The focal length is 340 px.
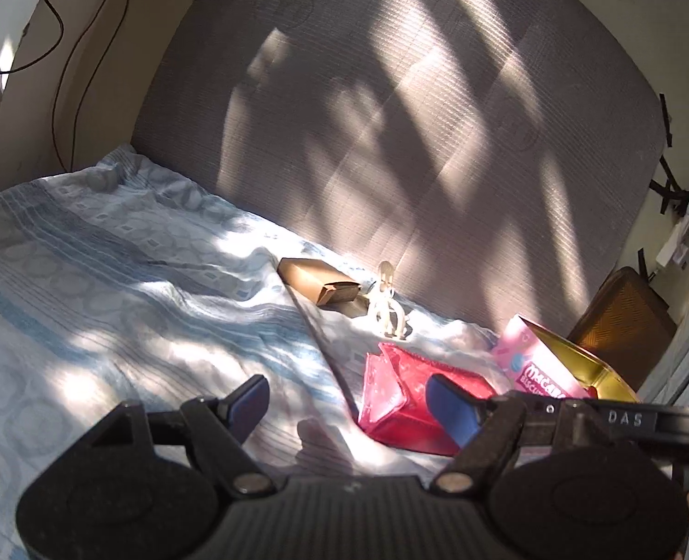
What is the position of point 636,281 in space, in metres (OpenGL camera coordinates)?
(0.547, 0.008, -0.473)

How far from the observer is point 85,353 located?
0.141 meters

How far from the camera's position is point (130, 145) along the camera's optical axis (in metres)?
0.394

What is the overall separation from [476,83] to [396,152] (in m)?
0.151

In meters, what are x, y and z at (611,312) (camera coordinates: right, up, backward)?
(0.495, -0.052, -0.494)

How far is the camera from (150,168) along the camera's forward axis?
0.397 m

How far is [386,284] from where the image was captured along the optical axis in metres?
0.404

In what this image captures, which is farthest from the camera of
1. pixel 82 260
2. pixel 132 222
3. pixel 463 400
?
pixel 132 222

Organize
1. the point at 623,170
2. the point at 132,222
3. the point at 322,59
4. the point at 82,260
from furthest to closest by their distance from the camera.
the point at 623,170
the point at 322,59
the point at 132,222
the point at 82,260

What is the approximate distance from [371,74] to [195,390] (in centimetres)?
40.3

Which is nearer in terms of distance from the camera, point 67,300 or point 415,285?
point 67,300

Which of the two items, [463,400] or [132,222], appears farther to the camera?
[132,222]

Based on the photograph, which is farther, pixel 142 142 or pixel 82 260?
pixel 142 142

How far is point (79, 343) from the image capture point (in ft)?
0.476

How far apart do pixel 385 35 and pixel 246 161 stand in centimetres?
24.8

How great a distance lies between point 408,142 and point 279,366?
13.17 inches

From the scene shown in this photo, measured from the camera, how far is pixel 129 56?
0.341 m

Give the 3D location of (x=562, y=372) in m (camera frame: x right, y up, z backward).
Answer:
(0.259, -0.106, -0.338)

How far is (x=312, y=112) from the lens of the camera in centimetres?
40.2

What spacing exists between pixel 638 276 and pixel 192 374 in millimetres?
714

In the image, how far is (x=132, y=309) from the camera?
0.191 metres

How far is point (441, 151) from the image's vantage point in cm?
42.1

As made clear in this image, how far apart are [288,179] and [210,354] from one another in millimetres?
300
